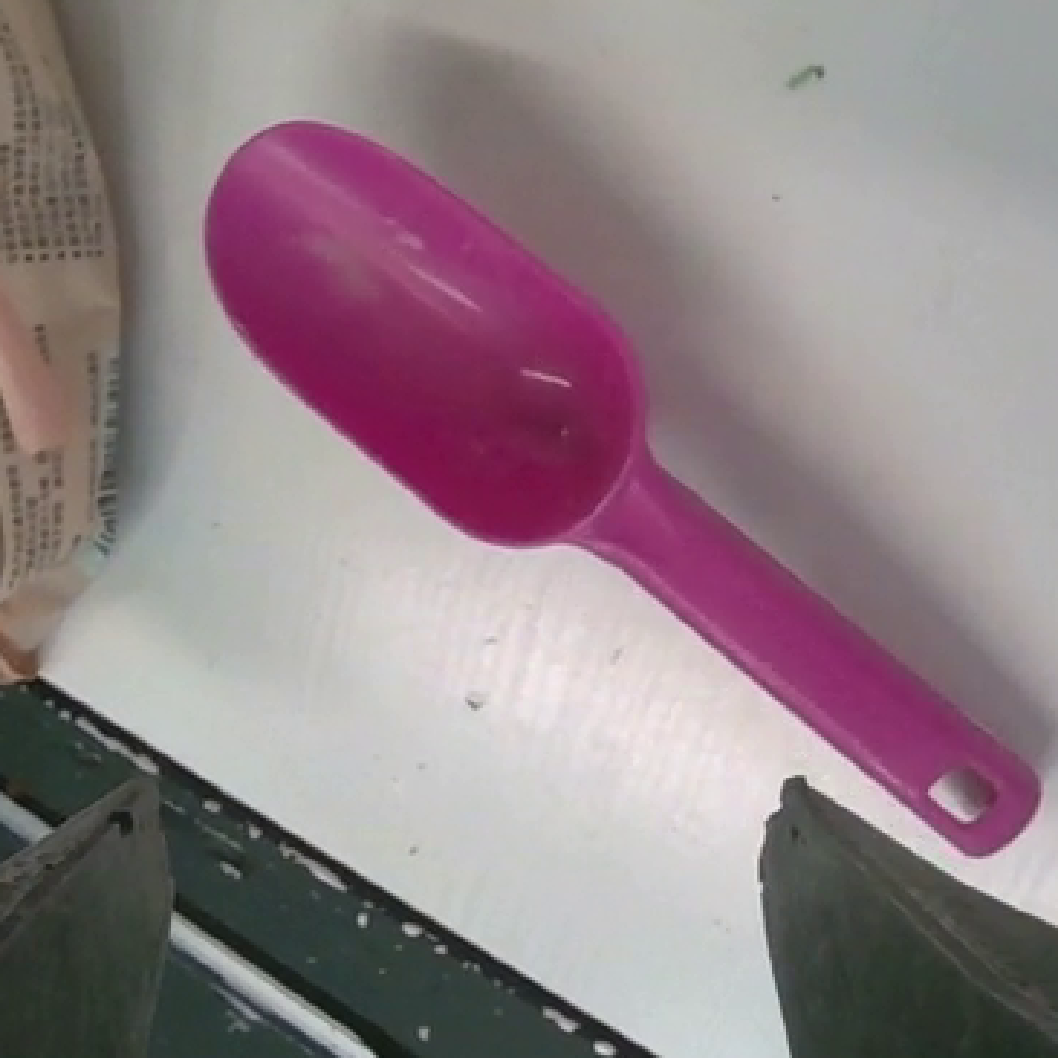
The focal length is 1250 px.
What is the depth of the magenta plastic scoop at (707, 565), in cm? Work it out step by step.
True size ≈ 22.8 cm
Edges: (227, 168), (1022, 825)
Apparent size = sqrt((1022 - 227)^2 + (825 - 168)^2) = 1031 px
Depth = focal length * true size / apparent size = 1250 * 22.8 / 1031 = 27.6 cm
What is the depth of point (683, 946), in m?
0.329
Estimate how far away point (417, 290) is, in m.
0.277
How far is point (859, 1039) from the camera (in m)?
0.111
